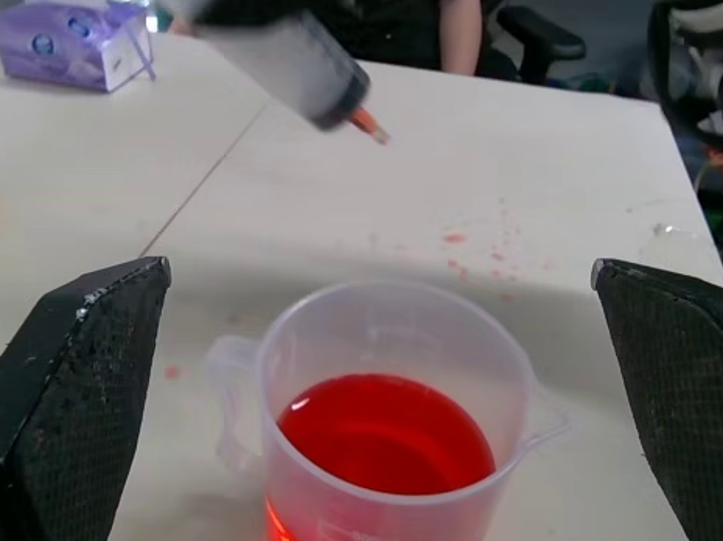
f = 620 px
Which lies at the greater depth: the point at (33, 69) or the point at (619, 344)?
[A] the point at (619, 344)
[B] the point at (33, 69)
B
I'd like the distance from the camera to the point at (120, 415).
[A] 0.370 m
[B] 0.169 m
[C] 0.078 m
C
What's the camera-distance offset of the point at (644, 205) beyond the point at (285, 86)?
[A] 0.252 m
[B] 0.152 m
A
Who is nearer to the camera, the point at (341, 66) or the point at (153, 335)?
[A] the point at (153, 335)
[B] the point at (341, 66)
A
